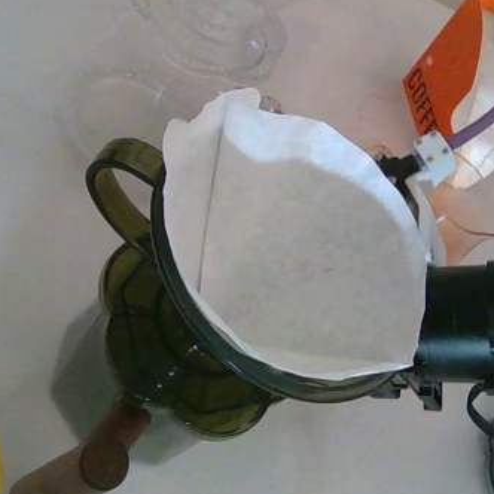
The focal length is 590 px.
To point my fingers straight at the wooden handle @ (81, 462), up or down in my image?

down

is the wooden handle @ (81, 462) left of the jaws

yes

Lateral offset direction of the dripper @ (140, 350) relative to the TCP: left or right?

left

Please estimate the fingertips' distance from the white coffee filter @ (296, 246).

113 mm

Estimate how much forward motion is left before the fingertips draw level with the wooden handle @ (81, 462).

84 mm

